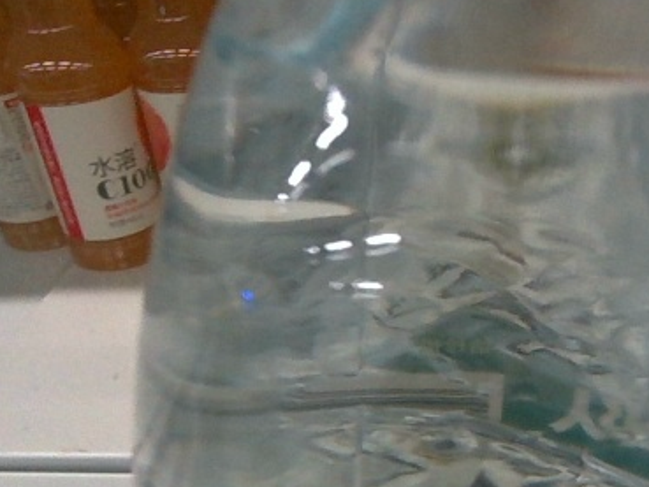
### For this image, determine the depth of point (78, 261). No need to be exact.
around 46 centimeters

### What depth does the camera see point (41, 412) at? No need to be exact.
around 35 centimeters

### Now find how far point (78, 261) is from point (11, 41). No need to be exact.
around 13 centimeters

